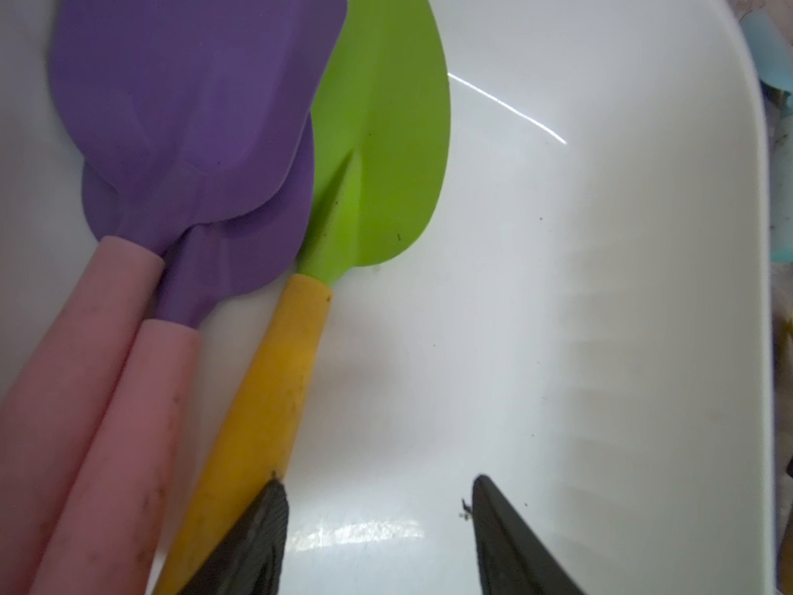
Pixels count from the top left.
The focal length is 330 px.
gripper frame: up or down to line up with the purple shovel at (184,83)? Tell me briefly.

Shift up.

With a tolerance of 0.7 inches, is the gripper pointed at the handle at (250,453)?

No.

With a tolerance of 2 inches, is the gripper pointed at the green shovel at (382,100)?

No.

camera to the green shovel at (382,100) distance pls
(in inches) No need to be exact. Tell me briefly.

The green shovel at (382,100) sits about 4 inches away.

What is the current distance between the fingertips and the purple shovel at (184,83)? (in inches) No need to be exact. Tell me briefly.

Something like 5 inches.

